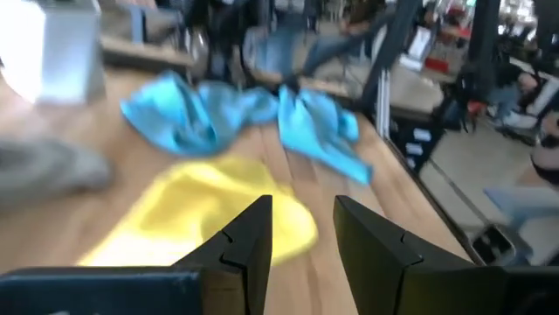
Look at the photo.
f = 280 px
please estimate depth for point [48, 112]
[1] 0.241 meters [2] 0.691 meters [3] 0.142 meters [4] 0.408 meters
[4] 0.408 meters
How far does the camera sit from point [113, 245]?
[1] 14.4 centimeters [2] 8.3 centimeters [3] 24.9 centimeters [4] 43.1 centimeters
[3] 24.9 centimeters
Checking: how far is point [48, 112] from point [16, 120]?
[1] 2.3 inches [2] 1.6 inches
[2] 1.6 inches
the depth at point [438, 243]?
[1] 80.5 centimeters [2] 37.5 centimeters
[2] 37.5 centimeters
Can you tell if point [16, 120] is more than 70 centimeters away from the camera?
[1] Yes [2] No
[2] No
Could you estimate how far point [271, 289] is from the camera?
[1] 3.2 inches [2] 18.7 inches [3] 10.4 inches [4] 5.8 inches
[3] 10.4 inches
